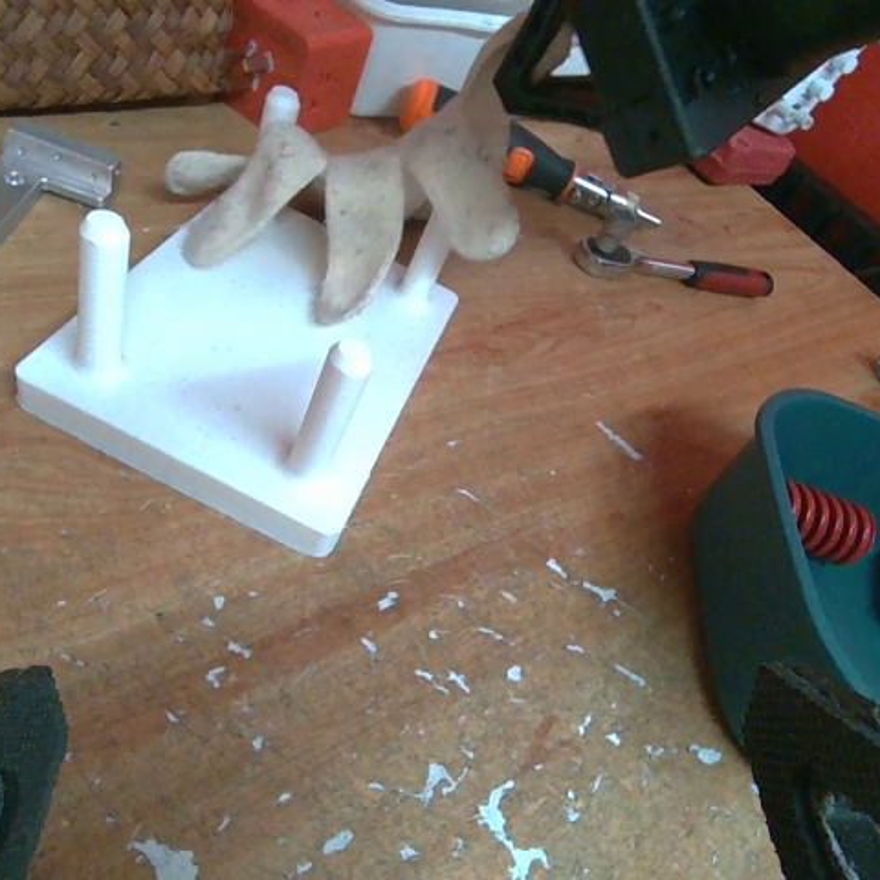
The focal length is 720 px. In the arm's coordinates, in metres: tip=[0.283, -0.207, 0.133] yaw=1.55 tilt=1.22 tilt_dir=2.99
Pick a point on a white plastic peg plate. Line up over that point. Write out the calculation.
White plastic peg plate: at (198, 404)
Where the gripper would land: below the picture
Offset right in the picture ~ -0.042 m
Offset up in the picture ~ 0.140 m
Picture right, in the arm's axes = (cos(yaw), sin(yaw)) = (cos(1.55), sin(1.55)) = (0.021, 1.000)
Picture up, in the arm's axes = (-sin(yaw), cos(yaw)) = (-1.000, 0.021)
Move = offset right * picture right + offset up * picture up = -0.042 * (0.021, 1.000) + 0.140 * (-1.000, 0.021) = (-0.141, -0.039) m
New position = tip + move = (0.283, -0.207) + (-0.141, -0.039) = (0.142, -0.246) m
Distance to move = sqrt((-0.141)**2 + (-0.039)**2) = 0.146 m
Already lined up (within 0.02 m)? 0.146 >= 0.02, so no
